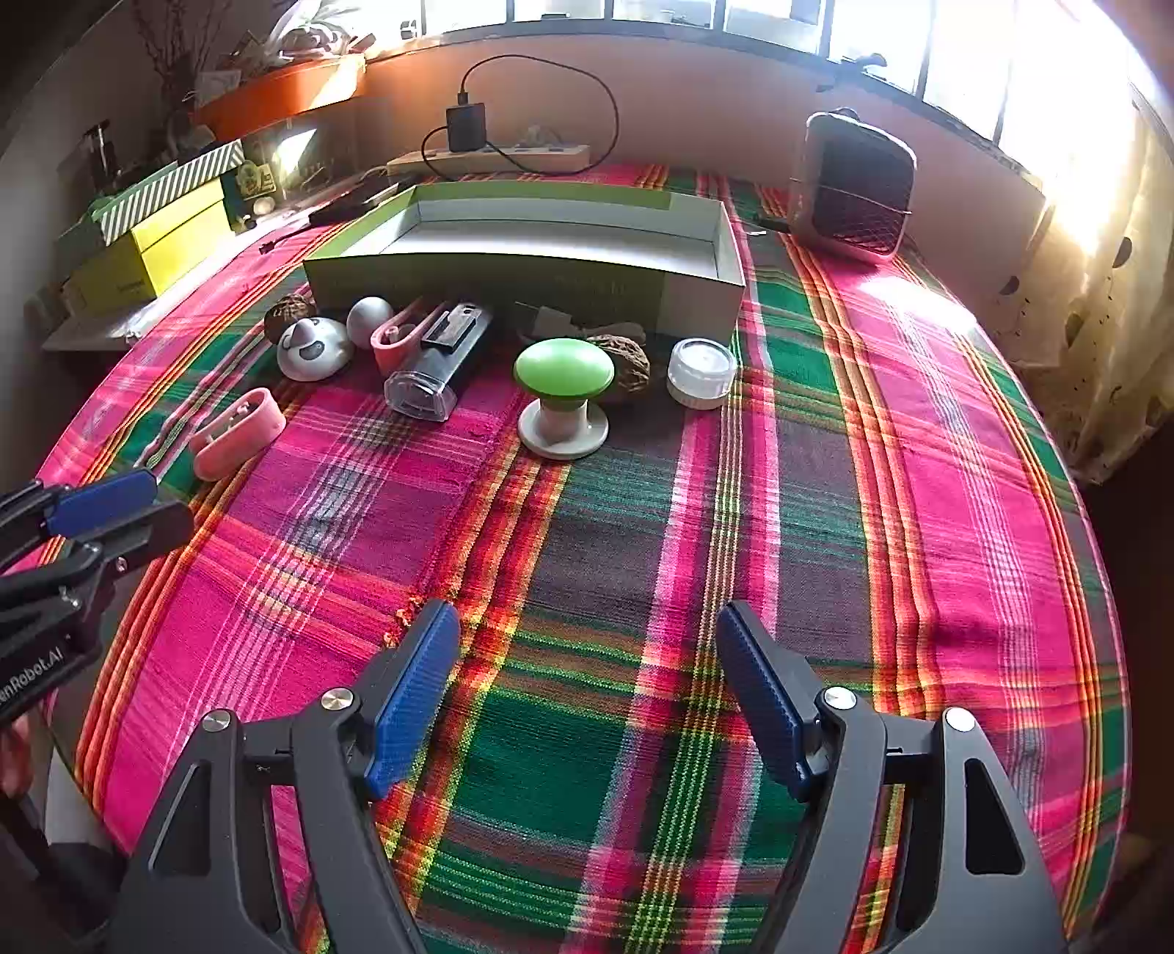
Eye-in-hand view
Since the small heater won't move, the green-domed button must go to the right in the image to meet it.
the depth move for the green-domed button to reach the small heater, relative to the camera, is farther
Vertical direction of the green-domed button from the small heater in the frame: down
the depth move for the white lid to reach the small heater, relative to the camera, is farther
